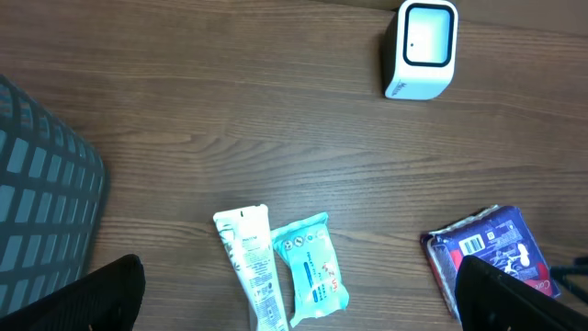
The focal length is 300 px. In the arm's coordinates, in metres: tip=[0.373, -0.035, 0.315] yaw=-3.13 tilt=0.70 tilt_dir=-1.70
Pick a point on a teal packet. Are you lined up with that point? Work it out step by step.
Teal packet: at (300, 239)
Spot straight below the gripper: (265, 246)
Error right in the picture ~ 0.045 m
Error up in the picture ~ 0.009 m
Picture right, in the arm's axes = (cos(yaw), sin(yaw)) = (cos(-3.13), sin(-3.13)) = (-1.000, -0.012)
Picture up, in the arm's axes = (-sin(yaw), cos(yaw)) = (0.012, -1.000)
Move = error right * picture right + error up * picture up = 0.045 * (-1.000, -0.012) + 0.009 * (0.012, -1.000) = (-0.045, -0.010) m
New position = tip + move = (0.373, -0.035) + (-0.045, -0.010) = (0.328, -0.045) m
Length of the move = sqrt((-0.045)**2 + (-0.010)**2) = 0.046 m
Lined up (within 0.02 m)? 0.046 >= 0.02, so no
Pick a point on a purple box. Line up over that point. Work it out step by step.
Purple box: at (491, 235)
Spot straight below the gripper: (265, 246)
Error right in the picture ~ 0.291 m
Error up in the picture ~ 0.017 m
Picture right, in the arm's axes = (cos(yaw), sin(yaw)) = (cos(-3.13), sin(-3.13)) = (-1.000, -0.012)
Picture up, in the arm's axes = (-sin(yaw), cos(yaw)) = (0.012, -1.000)
Move = error right * picture right + error up * picture up = 0.291 * (-1.000, -0.012) + 0.017 * (0.012, -1.000) = (-0.291, -0.020) m
New position = tip + move = (0.373, -0.035) + (-0.291, -0.020) = (0.082, -0.055) m
Length of the move = sqrt((-0.291)**2 + (-0.020)**2) = 0.292 m
Lined up before moving (within 0.02 m)? 0.292 >= 0.02, so no
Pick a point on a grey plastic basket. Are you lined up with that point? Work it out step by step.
Grey plastic basket: at (53, 178)
Spot straight below the gripper: (265, 246)
Error right in the picture ~ -0.196 m
Error up in the picture ~ 0.059 m
Picture right, in the arm's axes = (cos(yaw), sin(yaw)) = (cos(-3.13), sin(-3.13)) = (-1.000, -0.012)
Picture up, in the arm's axes = (-sin(yaw), cos(yaw)) = (0.012, -1.000)
Move = error right * picture right + error up * picture up = -0.196 * (-1.000, -0.012) + 0.059 * (0.012, -1.000) = (0.197, -0.057) m
New position = tip + move = (0.373, -0.035) + (0.197, -0.057) = (0.570, -0.092) m
Length of the move = sqrt(0.197**2 + (-0.057)**2) = 0.205 m
Lined up (within 0.02 m)? 0.205 >= 0.02, so no
